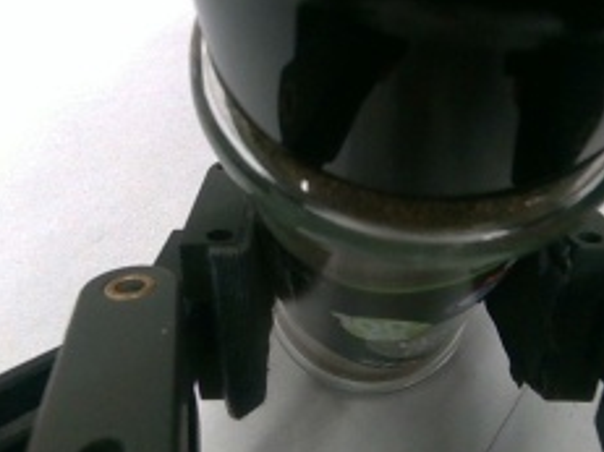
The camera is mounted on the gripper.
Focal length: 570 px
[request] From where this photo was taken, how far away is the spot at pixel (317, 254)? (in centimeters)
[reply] Estimated at 5.4 cm.
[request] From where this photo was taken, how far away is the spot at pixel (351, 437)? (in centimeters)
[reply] Estimated at 10.9 cm.
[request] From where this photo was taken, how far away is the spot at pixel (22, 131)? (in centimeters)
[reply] Estimated at 14.4 cm.
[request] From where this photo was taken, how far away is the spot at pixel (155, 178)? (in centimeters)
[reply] Estimated at 13.7 cm.
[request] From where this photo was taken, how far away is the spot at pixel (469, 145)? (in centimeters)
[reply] Estimated at 3.5 cm.
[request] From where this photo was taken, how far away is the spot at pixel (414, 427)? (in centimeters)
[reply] Estimated at 11.0 cm.
